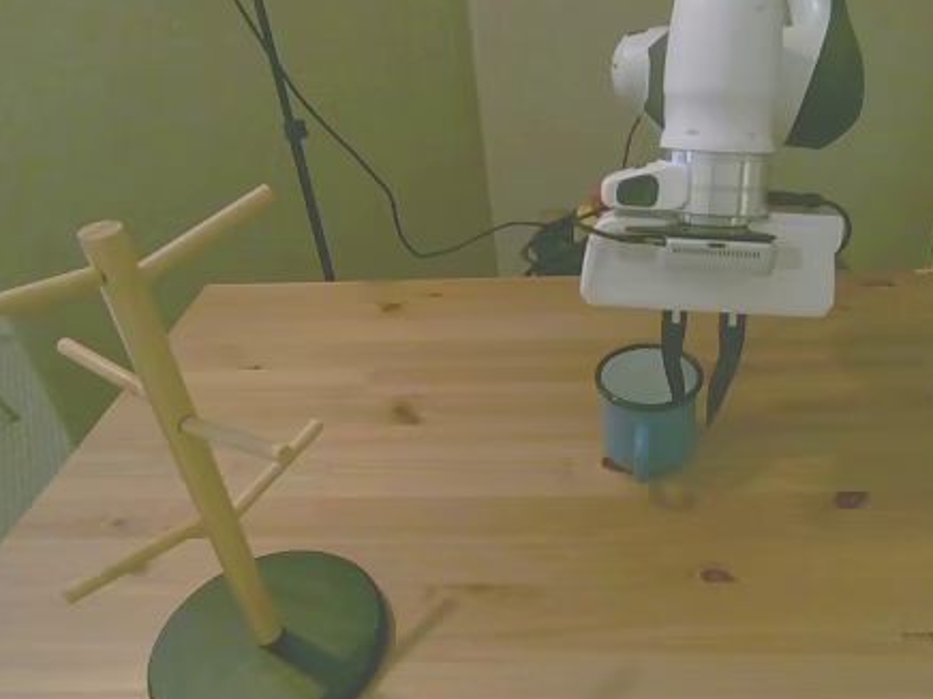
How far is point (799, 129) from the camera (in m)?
0.69
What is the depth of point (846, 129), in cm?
69.5
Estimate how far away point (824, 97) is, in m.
0.67
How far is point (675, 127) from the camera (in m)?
0.62
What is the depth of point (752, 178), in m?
0.61
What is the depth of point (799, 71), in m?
0.67
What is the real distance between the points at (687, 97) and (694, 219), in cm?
8.8
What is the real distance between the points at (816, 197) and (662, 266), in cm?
12.8
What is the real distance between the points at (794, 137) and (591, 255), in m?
0.20
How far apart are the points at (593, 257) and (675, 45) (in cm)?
16.5
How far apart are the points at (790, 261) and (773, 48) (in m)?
0.16
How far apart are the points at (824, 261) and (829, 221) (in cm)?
3.3
